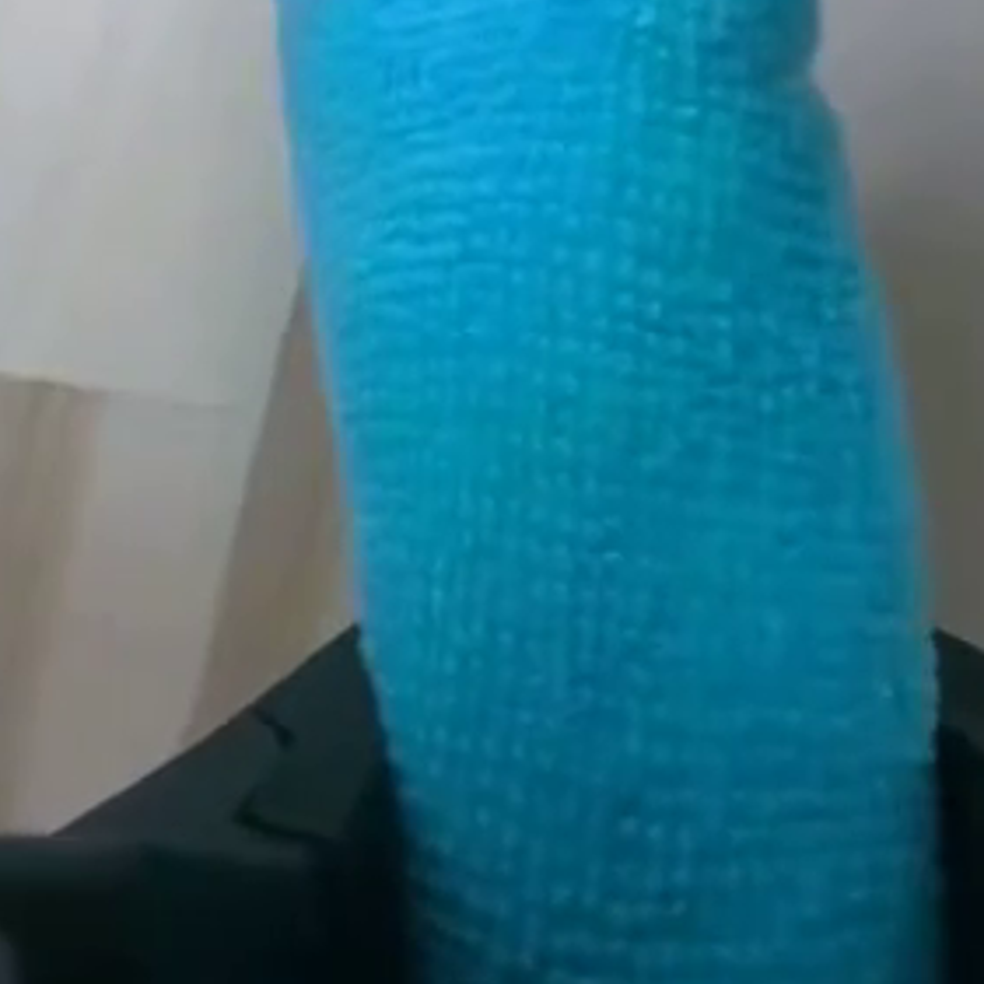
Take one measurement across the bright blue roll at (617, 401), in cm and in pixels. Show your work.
Physical size ≈ 4.0 cm
Edges: (341, 437), (887, 366)
Size in pixels = √((887 − 341)² + (437 − 366)²) = 551 px
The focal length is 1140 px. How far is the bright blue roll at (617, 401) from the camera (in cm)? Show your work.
Distance = focal length × physical size / size in pixels = 1140 × 4.0 / 551 = 8.3 cm
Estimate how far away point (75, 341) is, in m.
0.134
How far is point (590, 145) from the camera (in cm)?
7.9
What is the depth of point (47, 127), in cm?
14.4
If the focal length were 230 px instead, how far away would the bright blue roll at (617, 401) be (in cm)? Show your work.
Distance = focal length × physical size / size in pixels = 230 × 4.0 / 551 = 1.7 cm
